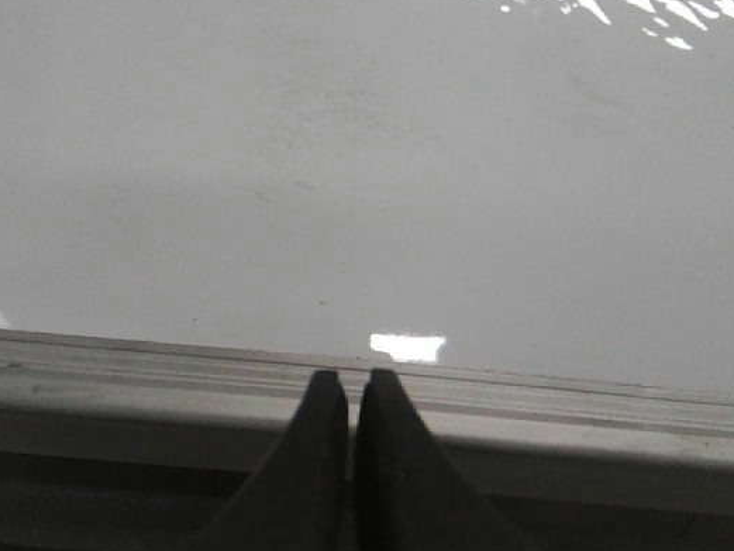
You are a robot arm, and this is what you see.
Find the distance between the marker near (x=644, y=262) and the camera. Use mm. not found
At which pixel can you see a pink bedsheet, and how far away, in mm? not in view
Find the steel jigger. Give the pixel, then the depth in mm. no steel jigger in view
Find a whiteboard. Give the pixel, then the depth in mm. (x=330, y=152), 188 mm
